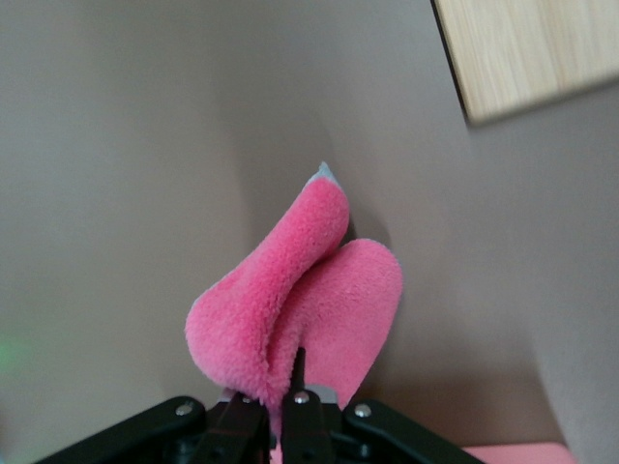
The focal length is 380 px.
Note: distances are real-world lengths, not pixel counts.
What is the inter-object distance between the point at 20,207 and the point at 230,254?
259 mm

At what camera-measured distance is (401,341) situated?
291mm

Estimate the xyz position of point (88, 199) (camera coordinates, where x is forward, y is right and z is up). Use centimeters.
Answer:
(37.2, -22.3, 3.4)

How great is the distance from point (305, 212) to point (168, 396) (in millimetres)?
274

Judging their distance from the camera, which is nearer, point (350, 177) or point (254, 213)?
point (350, 177)

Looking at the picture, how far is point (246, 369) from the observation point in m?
0.119

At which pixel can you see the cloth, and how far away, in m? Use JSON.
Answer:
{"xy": [309, 299], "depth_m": 0.167}

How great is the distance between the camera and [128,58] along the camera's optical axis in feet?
1.113

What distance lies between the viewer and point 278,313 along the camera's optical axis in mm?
142

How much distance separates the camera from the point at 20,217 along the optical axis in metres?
0.403

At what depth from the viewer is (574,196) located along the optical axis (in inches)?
9.65

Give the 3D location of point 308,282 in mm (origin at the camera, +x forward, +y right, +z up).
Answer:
(178, -2, -23)

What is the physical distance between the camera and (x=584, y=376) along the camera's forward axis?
0.836 feet

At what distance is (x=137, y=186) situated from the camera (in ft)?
1.153

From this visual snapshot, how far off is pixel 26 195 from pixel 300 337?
397mm

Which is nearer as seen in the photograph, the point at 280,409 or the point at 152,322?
the point at 280,409

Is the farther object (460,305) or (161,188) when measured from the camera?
(161,188)

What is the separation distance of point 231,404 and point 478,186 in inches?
8.75
